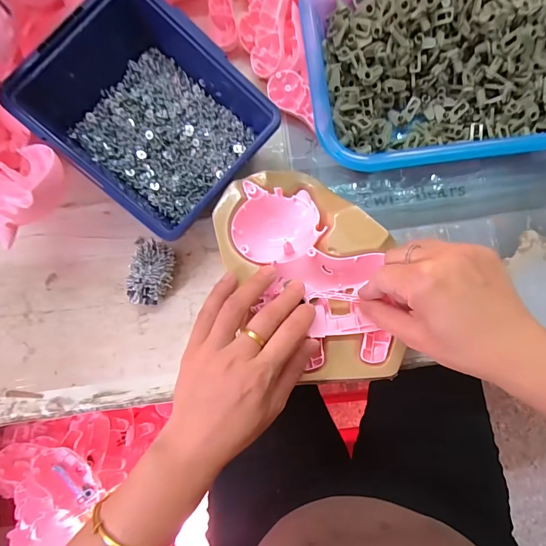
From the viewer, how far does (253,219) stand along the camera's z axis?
0.308 metres

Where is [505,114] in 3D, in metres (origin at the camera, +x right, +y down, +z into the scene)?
(0.211, -0.142, 0.308)

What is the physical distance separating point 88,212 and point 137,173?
6.4cm

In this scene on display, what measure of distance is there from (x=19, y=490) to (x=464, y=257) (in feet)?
2.631

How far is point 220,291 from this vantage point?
273 mm

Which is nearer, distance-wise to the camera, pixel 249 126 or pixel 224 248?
pixel 224 248

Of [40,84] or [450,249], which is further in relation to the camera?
[40,84]

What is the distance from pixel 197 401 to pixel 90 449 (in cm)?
54.0

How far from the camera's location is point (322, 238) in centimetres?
28.6

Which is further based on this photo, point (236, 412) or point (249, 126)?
point (249, 126)

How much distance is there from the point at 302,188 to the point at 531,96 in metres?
0.219

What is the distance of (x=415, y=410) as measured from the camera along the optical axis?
0.466 m

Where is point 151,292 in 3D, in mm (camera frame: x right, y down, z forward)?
(-104, 20, 326)

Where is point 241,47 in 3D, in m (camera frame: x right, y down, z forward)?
(-0.026, -0.212, 0.371)

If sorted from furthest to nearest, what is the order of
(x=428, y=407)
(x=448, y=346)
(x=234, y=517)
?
(x=428, y=407), (x=234, y=517), (x=448, y=346)

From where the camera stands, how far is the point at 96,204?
366 mm

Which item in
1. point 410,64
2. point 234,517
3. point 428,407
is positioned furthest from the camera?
point 428,407

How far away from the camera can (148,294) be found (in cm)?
32.5

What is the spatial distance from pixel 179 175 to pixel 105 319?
0.149 m

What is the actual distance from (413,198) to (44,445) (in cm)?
75.4

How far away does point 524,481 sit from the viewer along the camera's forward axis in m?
0.844

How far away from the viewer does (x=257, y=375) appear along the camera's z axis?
234mm

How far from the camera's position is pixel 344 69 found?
0.328 m
